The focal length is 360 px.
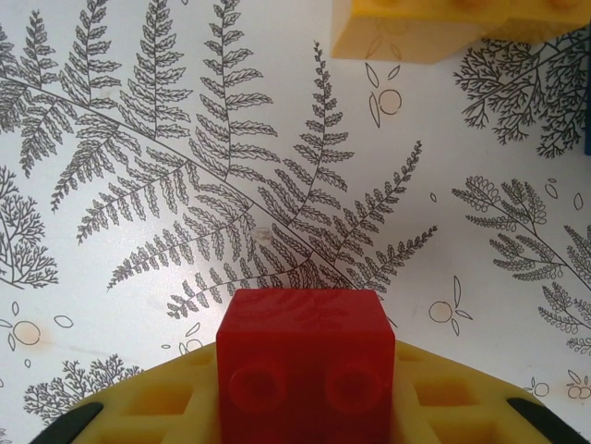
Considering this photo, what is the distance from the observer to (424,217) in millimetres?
119

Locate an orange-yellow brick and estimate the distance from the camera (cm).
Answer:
(411,31), 8.0 cm

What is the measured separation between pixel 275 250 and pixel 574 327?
11.1 centimetres

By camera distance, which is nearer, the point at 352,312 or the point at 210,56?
the point at 352,312

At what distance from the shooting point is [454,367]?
7.4cm

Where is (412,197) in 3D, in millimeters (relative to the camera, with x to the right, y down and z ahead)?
(37, -8, 117)

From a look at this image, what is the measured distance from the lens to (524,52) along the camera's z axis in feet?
0.356

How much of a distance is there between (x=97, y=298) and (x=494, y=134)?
0.464 ft

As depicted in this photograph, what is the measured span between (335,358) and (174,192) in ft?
0.247

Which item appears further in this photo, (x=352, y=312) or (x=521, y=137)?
(x=521, y=137)

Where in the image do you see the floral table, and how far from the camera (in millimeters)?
[139, 139], 111 millimeters

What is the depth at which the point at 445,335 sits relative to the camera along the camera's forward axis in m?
0.128

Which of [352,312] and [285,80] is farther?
[285,80]

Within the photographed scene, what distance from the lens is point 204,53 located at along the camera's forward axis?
4.19 inches

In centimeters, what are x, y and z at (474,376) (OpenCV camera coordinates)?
(3.5, 3.0, 7.0)

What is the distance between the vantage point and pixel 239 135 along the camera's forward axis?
11.2 centimetres

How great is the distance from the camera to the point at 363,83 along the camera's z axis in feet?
0.359

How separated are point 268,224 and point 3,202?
85 millimetres

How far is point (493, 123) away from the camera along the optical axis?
11.3 centimetres
